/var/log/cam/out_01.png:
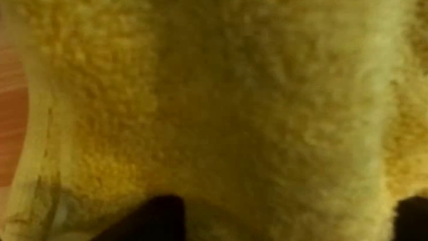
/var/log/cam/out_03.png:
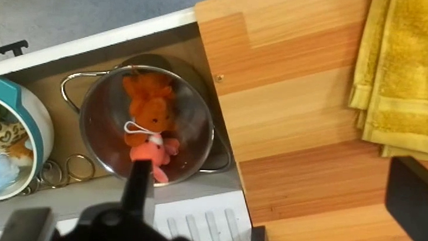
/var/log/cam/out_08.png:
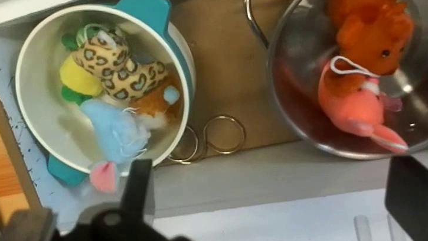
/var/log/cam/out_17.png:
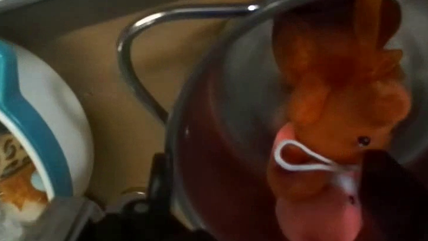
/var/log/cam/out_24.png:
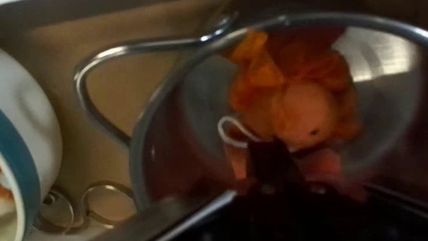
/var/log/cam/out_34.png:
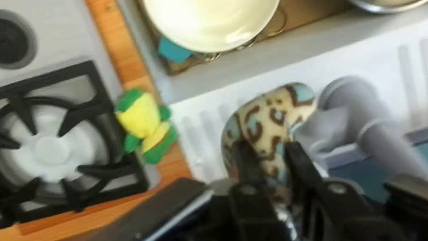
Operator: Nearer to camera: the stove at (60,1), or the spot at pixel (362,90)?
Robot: stove at (60,1)
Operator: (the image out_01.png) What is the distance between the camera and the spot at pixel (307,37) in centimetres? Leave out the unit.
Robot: 9.2
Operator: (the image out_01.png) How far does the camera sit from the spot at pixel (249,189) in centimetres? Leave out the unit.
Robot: 11.2
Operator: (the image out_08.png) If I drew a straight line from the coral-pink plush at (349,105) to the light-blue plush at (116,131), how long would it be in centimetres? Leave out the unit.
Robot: 16.1
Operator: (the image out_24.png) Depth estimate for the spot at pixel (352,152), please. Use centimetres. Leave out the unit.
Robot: 20.2
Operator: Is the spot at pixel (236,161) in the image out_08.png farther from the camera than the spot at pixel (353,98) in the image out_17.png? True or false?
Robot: True
